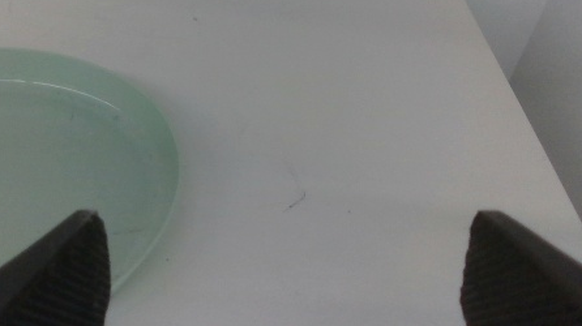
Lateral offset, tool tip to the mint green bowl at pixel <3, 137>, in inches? 5.5 in to the left
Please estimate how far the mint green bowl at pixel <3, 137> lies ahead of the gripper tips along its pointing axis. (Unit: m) 0.180 m
